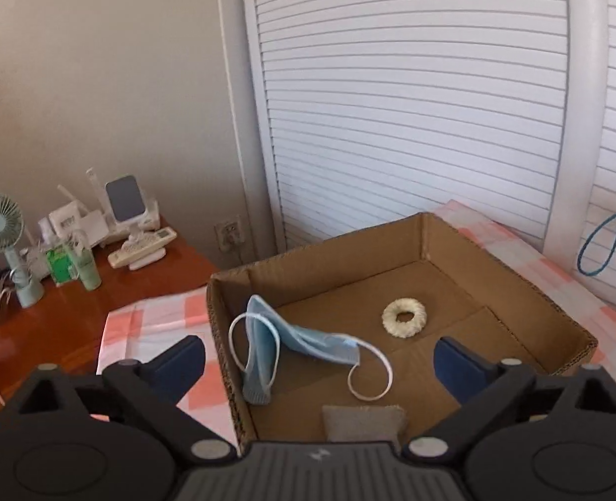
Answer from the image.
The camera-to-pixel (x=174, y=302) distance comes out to 434mm.
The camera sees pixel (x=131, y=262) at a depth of 619mm.
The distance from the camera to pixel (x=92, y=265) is 567mm.
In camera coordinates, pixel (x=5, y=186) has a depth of 608mm.
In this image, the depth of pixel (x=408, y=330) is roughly 325mm.
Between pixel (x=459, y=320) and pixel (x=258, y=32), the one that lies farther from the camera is pixel (x=258, y=32).
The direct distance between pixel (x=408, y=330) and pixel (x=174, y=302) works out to 278mm.
